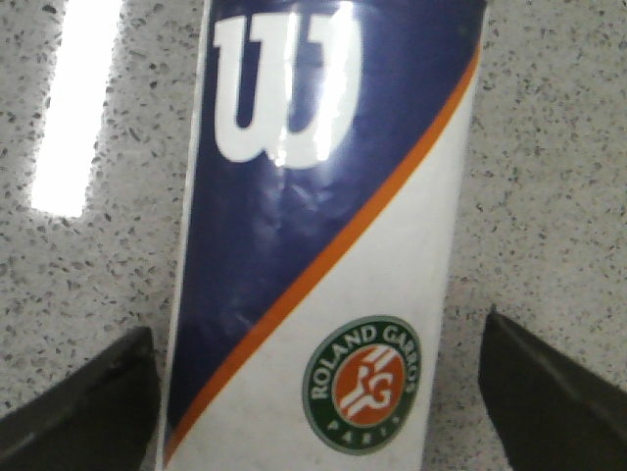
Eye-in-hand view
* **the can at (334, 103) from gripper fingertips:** 6.2 cm
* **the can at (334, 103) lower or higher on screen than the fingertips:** higher
